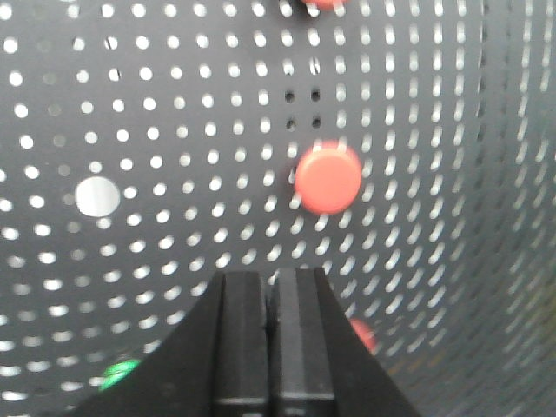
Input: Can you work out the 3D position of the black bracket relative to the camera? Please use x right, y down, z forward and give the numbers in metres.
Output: [-0.004, 0.031, 0.081]
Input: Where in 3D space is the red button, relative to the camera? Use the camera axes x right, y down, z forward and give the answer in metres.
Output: [0.035, -0.012, 0.245]
